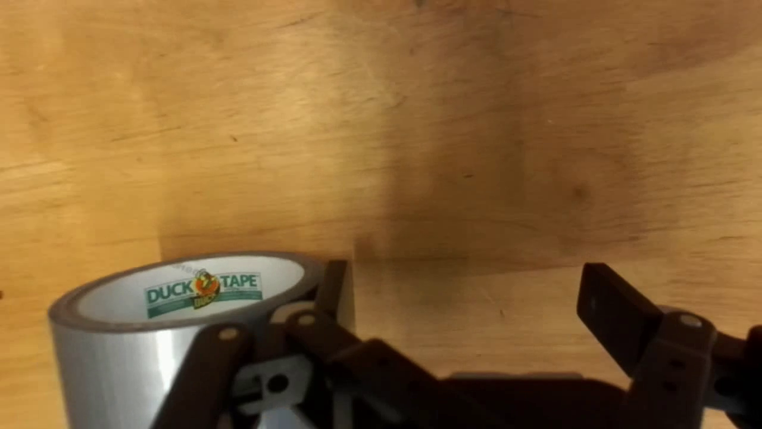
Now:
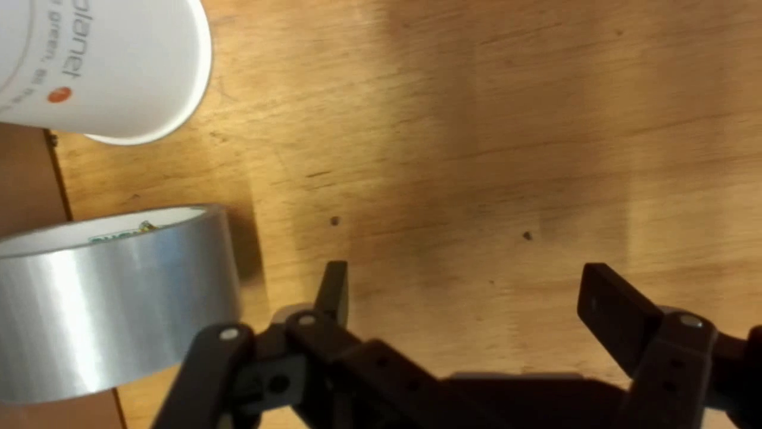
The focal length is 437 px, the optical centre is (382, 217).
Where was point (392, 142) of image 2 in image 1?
[40, 221]
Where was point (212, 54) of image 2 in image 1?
out of view
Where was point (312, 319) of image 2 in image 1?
on the gripper
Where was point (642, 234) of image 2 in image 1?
hidden
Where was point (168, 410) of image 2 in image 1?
on the gripper
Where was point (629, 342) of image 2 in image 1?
on the gripper
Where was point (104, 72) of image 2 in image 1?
out of view
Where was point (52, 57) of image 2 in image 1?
out of view
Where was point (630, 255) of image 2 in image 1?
hidden
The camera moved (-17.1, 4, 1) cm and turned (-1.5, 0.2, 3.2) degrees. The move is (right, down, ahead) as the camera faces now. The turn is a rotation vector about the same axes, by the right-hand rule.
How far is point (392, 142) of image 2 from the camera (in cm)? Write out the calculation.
In image 1: (40, 221)
Lens distortion: small
Without the rotation = (40, 221) rotated by (1.5, -0.2, -3.2) degrees = (38, 229)
Disparity in x = 38 − 392 = -354 px
Pixels from centre = 38 − 382 = -344 px
Depth = (focal length × move right − pixels from centre × move ahead) ÷ disparity = (437 × (-17.1) − (-344) × 1) ÷ (-354) = (-7472.7 − (-344)) ÷ (-354) = -7128.7 ÷ (-354) = 20.1 cm
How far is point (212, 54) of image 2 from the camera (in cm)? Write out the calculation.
In image 1: out of view, so can't triangulate
Estimated depth ≈ 19.8 cm
